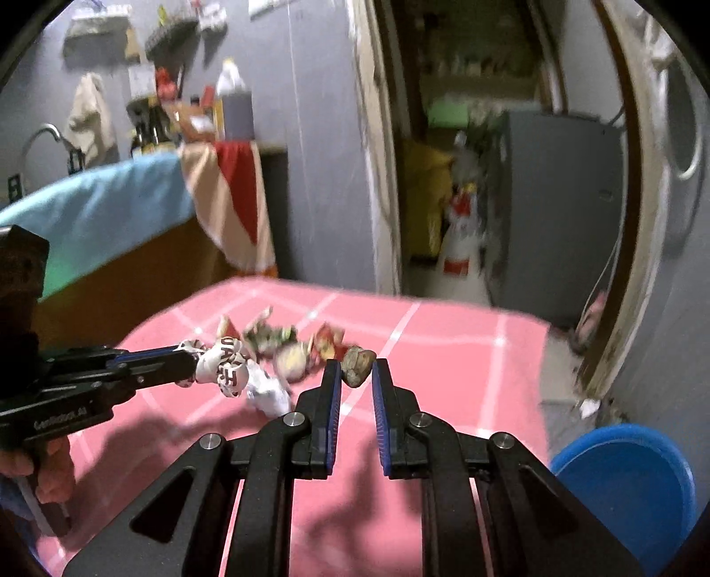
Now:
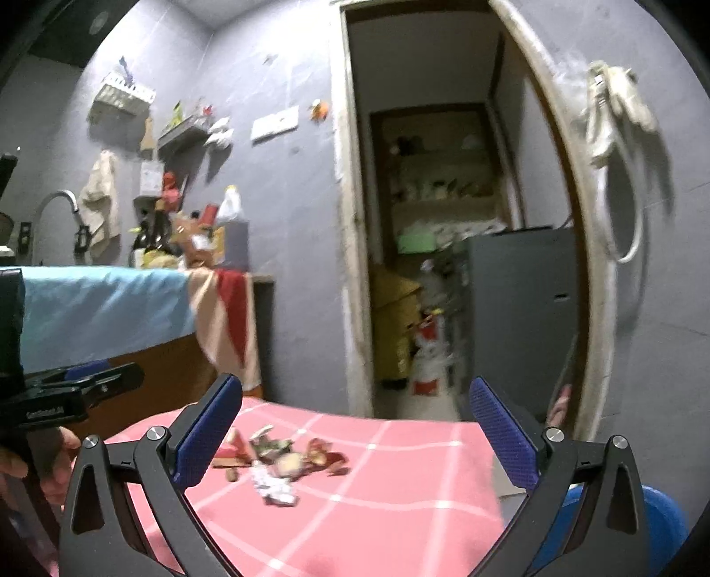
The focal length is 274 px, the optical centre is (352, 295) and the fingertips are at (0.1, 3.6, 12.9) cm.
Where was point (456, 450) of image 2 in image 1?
[501, 352]
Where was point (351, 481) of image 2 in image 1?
[366, 385]
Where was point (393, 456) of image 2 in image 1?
[421, 352]
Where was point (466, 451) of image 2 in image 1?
[512, 354]
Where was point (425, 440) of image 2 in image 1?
[461, 332]
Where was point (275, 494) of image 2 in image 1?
[267, 405]
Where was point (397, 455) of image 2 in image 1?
[426, 350]
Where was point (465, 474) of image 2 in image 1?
[512, 391]
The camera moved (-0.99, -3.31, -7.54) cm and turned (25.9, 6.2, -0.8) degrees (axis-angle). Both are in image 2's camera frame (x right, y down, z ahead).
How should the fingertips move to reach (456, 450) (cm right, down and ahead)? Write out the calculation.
In image 1: (501, 352)
Lens distortion: too large to triangulate
Depth ~ 25.6 cm
Right of the camera ~ 11.7 cm
Down from the camera ~ 17.4 cm
Offset = (right, down, depth) - fingertips = (11.7, 17.4, 25.6) - (0.1, 3.6, 12.9) = (11.6, 13.8, 12.7) cm
If I closed now, would that point be between the fingertips? no
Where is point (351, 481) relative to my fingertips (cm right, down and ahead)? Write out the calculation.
In image 1: (366, 385)
Lens distortion: too large to triangulate
Depth ~ 24.3 cm
Right of the camera ~ -0.2 cm
Down from the camera ~ 19.8 cm
Offset = (right, down, depth) - fingertips = (-0.2, 19.8, 24.3) - (0.1, 3.6, 12.9) = (-0.3, 16.2, 11.4) cm
If I closed now, would that point be between the fingertips? no
